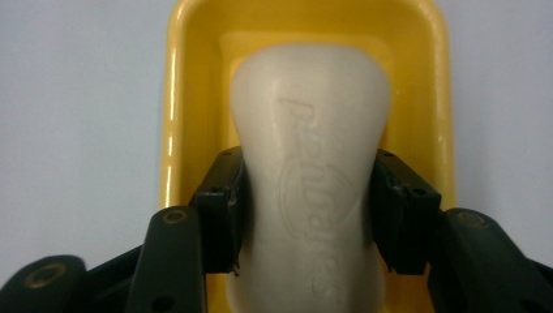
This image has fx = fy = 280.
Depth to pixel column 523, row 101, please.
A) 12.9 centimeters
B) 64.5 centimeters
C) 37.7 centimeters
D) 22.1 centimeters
A
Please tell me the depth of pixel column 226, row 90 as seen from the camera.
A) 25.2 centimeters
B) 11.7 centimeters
B
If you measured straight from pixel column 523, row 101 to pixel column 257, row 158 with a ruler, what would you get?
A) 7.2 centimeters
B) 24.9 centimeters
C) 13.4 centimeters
C
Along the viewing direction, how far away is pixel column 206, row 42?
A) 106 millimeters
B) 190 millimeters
A
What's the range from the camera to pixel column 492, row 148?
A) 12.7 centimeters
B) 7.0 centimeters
A
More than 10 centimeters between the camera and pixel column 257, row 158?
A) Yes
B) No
B
